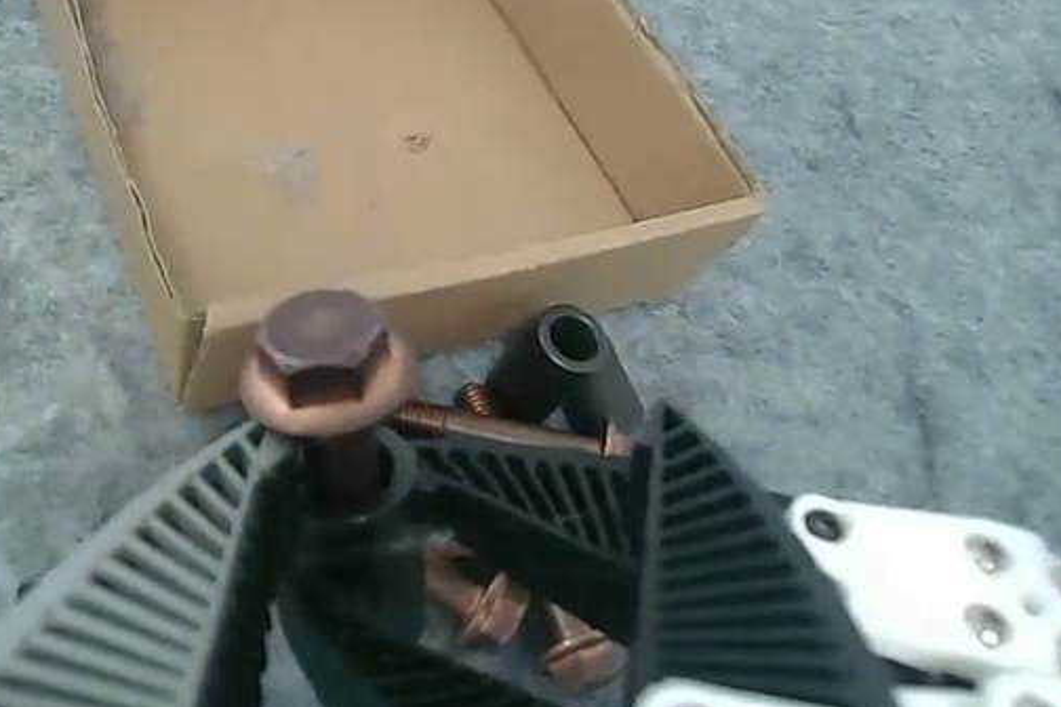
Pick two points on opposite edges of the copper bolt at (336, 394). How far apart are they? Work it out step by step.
Physical span ≈ 1.9 cm
Opposite edges: (288, 434), (404, 339)
Span in the image = sqrt((404 - 288)^2 + (434 - 339)^2) = 150 px
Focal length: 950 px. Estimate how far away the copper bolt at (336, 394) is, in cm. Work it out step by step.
Distance = focal length * physical span / span in the image = 950 * 1.9 / 150 = 12.0 cm
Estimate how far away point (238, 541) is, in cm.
9.9
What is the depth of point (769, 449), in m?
0.271
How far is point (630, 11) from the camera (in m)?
0.295
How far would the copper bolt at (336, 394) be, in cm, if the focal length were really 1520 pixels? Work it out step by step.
Distance = focal length * physical span / span in the image = 1520 * 1.9 / 150 = 19.3 cm
